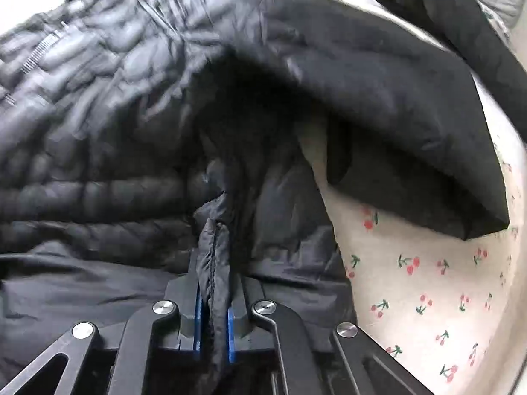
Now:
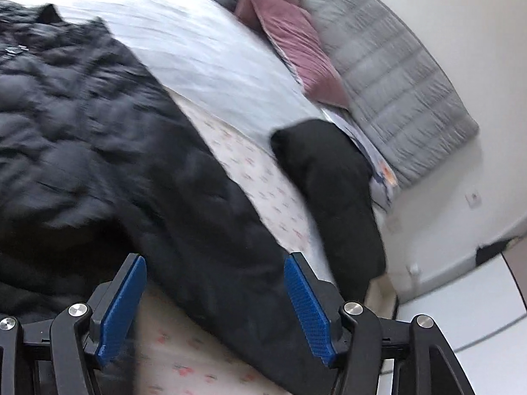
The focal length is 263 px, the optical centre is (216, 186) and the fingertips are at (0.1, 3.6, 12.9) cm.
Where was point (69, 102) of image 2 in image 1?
[133, 21]
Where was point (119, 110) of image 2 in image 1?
out of view
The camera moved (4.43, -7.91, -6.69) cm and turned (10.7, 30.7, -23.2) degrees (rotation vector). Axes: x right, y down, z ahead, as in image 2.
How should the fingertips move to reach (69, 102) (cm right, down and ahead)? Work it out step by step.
In image 1: (133, 21)
Lens distortion: too large to triangulate
Depth by eye ≈ 26.3 cm
Right of the camera ≈ -17.3 cm
Down from the camera ≈ -9.9 cm
Offset = (right, down, depth) - fingertips = (-17.3, -9.9, 26.3) - (0.1, 3.6, 12.9) = (-17.4, -13.5, 13.4) cm
Between the fingers? no
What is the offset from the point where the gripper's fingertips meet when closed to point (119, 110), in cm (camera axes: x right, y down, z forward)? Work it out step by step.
In image 1: out of view, so can't triangulate
Depth by eye ≈ 29.2 cm
Right of the camera ≈ -11.7 cm
Down from the camera ≈ -9.2 cm
Offset = (right, down, depth) - fingertips = (-11.7, -9.2, 29.2) - (0.1, 3.6, 12.9) = (-11.8, -12.8, 16.3) cm
Between the fingers? no
